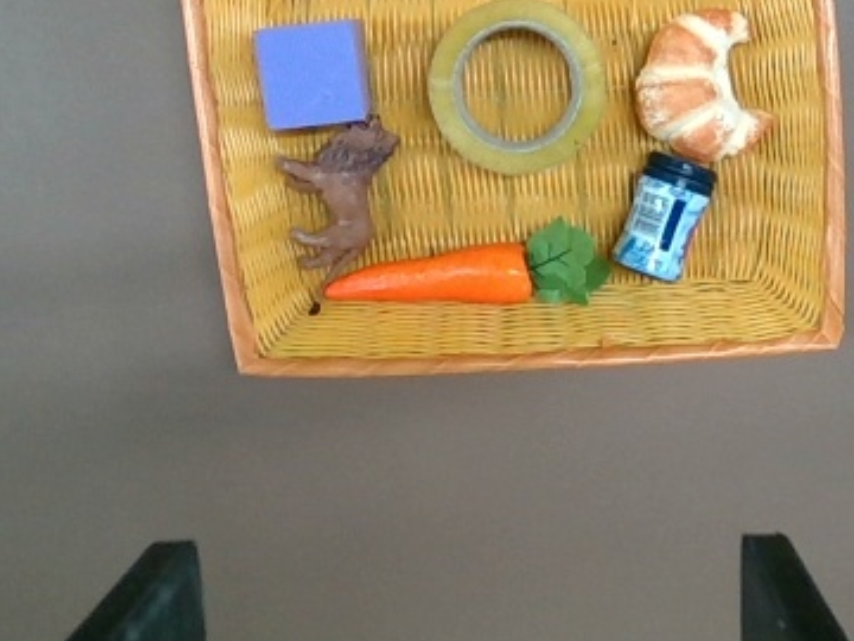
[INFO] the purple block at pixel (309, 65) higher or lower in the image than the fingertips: higher
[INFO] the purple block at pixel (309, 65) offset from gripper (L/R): left by 12.1 centimeters
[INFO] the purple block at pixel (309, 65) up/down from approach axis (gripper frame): up by 10.5 centimeters
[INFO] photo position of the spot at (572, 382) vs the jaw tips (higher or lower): higher
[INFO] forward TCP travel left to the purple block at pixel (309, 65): 40.6 centimeters
